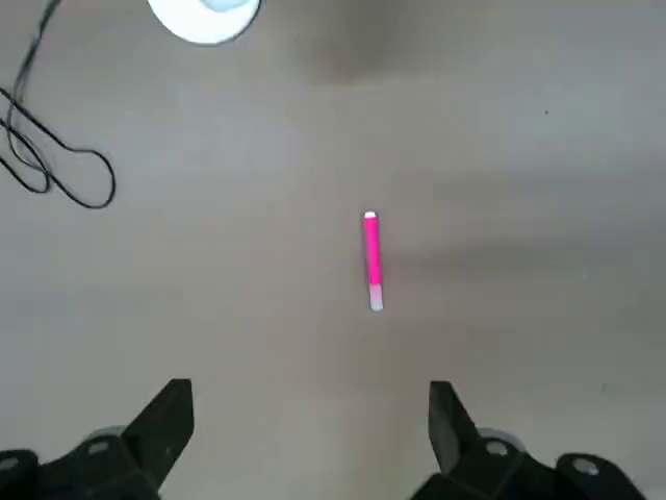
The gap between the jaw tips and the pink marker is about 0.389 meters.
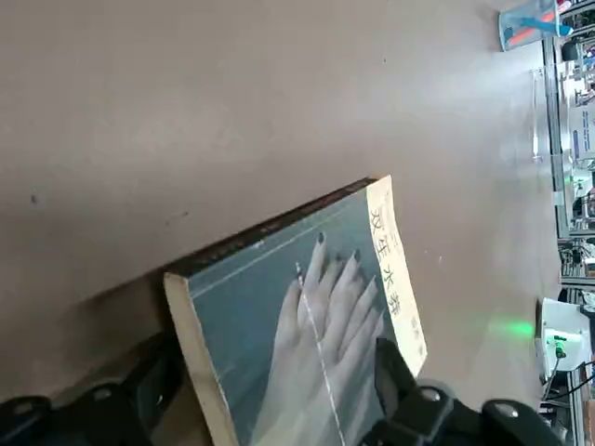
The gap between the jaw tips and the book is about 0.017 meters.
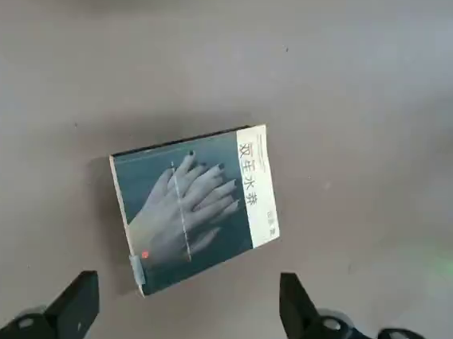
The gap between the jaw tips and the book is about 0.221 meters.
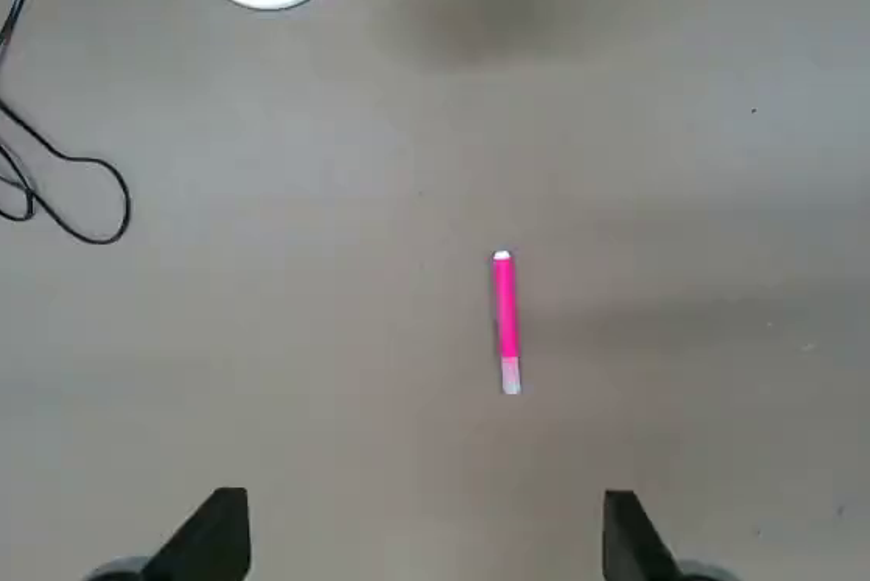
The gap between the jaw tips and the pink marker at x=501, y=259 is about 0.400 meters.
